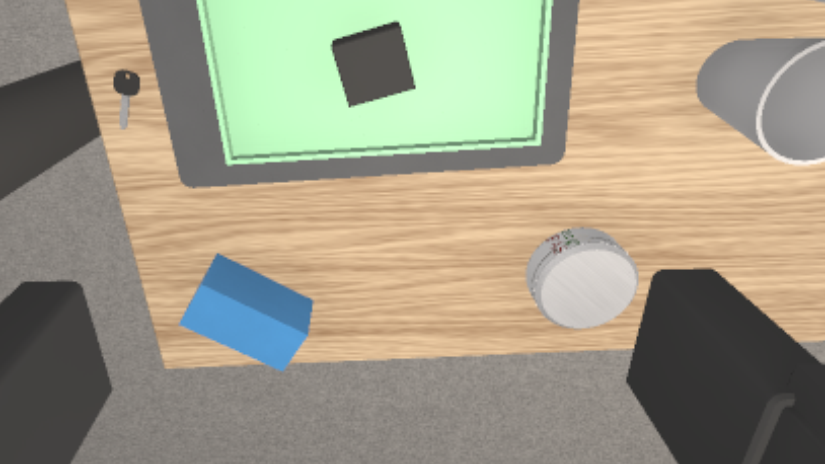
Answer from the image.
Prompt: how far forward along the tool axis is the block located at (x=373, y=63) relative to the finger tips
In centimetres, please. Round it. Reply in plain English.
Response: That'd be 29cm.

Prompt: left or right of the jaws: the cup located at (x=803, y=98)
Reply in plain English.
Response: Right, I think.

Prompt: How far is the key from the end of the gripper fingers? In centimetres, please. Round it. Reply in plain English.
Response: The fingertips are 37cm from the key.

Prompt: How far does the can sit to either side of the jaws? In centimetres, please. Round it. Reply in plain English.
Response: It's 18cm to the right.

Prompt: what in-plane offset gets the end effector aligned with point (x=278, y=17) in the wrist cam view
In centimetres, please. Round it. Reply in plain English.
Response: About 6cm to the left and 2cm up.

Prompt: whats the distance gripper tips -> the block located at (x=248, y=313)
In centimetres, please. Round it. Reply in plain English.
Response: 35cm from the fingertips.

Prompt: Should the jaws be shifted right to match up with point (x=136, y=86)?
Response: no

Prompt: lateral offset of point (x=799, y=114) from the gripper fingers? In centimetres, please. Round it. Reply in plain English.
Response: Looks like 30cm to the right.

